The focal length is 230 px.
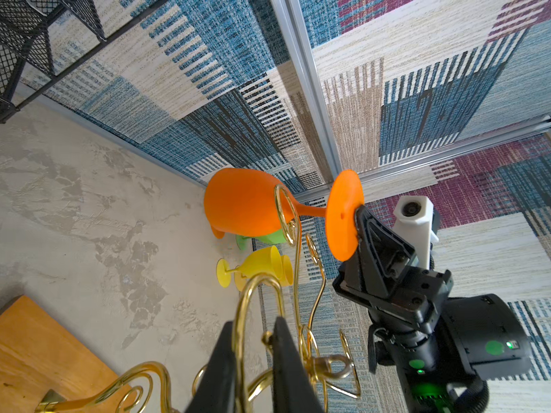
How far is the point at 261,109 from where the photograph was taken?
1.600ft

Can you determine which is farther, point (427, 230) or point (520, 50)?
point (520, 50)

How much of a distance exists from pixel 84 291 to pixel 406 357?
42.4cm

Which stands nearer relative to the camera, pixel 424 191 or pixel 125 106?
pixel 125 106

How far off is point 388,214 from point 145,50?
0.79 meters

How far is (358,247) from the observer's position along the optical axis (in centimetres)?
23.8

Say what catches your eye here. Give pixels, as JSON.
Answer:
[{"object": "orange wine glass", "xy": [239, 207]}]

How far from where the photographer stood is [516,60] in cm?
48.0

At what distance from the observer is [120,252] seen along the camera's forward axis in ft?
1.25

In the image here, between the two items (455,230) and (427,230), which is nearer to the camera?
(427,230)

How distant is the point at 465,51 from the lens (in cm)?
43.5

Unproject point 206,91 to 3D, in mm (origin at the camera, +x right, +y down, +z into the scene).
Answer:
(-131, -201, 416)

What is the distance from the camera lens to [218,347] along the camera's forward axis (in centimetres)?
7.3

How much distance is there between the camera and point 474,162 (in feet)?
2.54

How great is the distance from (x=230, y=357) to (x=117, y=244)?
0.41 m

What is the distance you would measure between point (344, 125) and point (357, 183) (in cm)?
40.9

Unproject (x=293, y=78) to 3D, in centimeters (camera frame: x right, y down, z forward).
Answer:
(3.2, -22.4, 43.0)

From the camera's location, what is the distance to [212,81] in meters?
0.40
